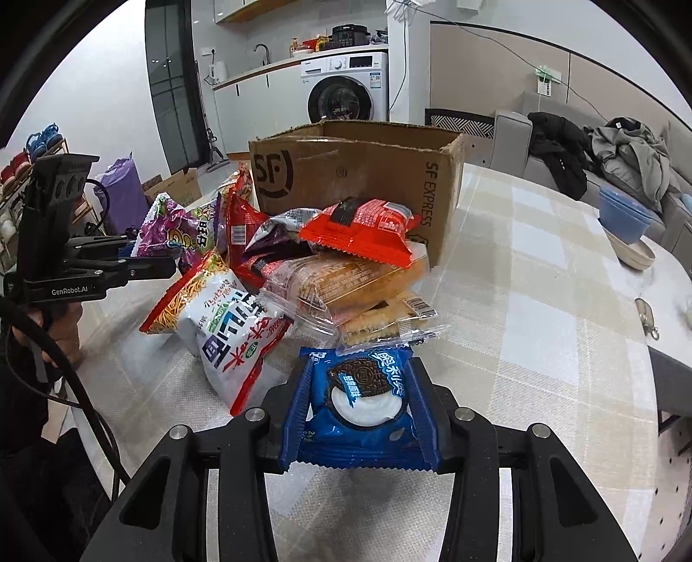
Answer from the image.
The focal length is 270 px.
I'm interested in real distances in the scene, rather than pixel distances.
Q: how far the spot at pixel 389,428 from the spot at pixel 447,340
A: About 4.6 in.
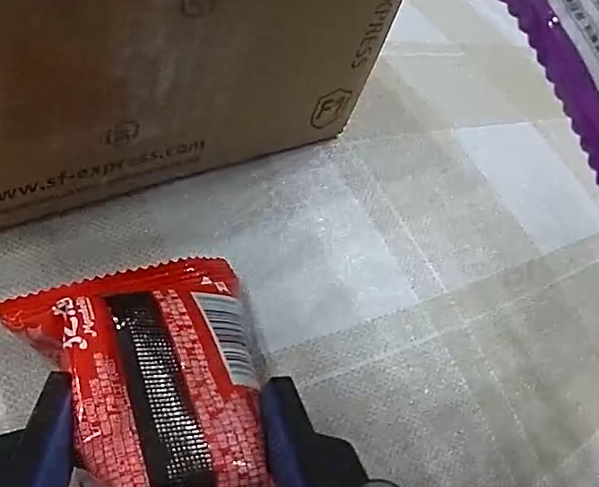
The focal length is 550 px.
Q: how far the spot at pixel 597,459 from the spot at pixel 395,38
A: About 9.9 in.
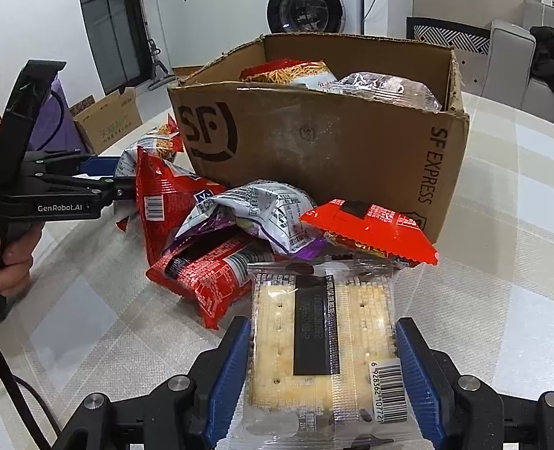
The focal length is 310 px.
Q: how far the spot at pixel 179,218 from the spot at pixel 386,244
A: About 6.3 in.
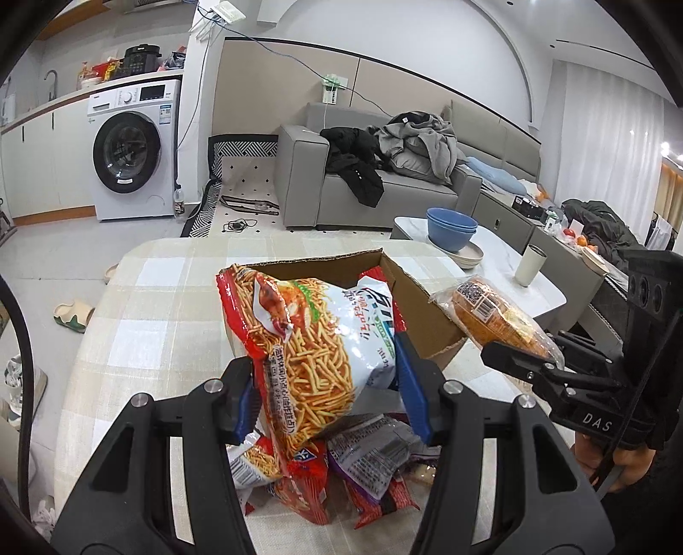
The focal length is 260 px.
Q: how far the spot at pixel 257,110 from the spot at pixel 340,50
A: About 41.4 in.
